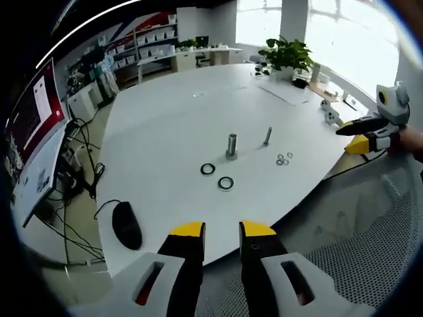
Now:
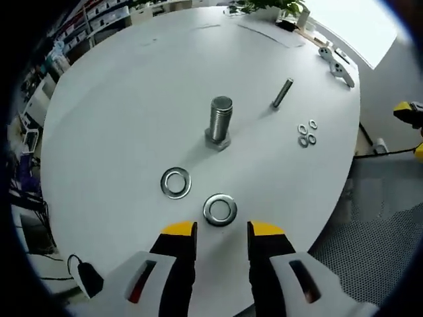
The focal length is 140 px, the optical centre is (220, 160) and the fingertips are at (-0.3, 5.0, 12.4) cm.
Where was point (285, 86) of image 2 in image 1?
[268, 132]
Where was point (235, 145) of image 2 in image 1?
[239, 159]
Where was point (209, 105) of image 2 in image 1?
[228, 137]
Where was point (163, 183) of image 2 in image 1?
[202, 169]
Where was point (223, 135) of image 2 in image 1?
[233, 151]
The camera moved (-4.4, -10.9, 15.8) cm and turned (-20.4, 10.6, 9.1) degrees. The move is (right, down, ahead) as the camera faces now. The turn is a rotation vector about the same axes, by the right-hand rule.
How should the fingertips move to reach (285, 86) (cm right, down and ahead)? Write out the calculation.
In image 1: (268, 132)
Lens distortion: too large to triangulate
Depth ≈ 15.4 cm
Right of the camera ≈ 8.8 cm
Down from the camera ≈ -9.9 cm
Offset = (right, down, depth) − fingertips = (8.8, -9.9, 15.4) − (-0.3, 5.0, 12.4) = (9.1, -14.9, 3.0) cm
Is that point where the fingertips would close? no
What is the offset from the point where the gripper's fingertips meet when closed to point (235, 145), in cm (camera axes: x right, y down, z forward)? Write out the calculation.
In image 1: (239, 159)
Lens distortion: small
Corrected for the turn = (239, 159) rotated by (20.4, -10.6, -9.1) degrees = (209, 106)
Disparity in y = 106 − 145 = -39 px
Pixels from centre = 106 − 160 = -54 px
Depth = (focal length × move down − pixels from centre × move ahead) / disparity = (140 × (-10.9) − (-54) × 15.8) / (-39) = (-1526 − (-853.2)) / (-39) = -672.8 / (-39) = 17.3 cm
Right of the camera = (x − centre x) × depth / focal length = (235 − 220) × 17.3 / 140 = 1.9 cm
Down from the camera = (y − centre y) × depth / focal length = (145 − 160) × 17.3 / 140 = -1.9 cm
Offset = (right, down, depth) − fingertips = (1.9, -1.9, 17.3) − (-0.3, 5.0, 12.4) = (2.2, -6.9, 4.9) cm
Is that point where the fingertips would close? no
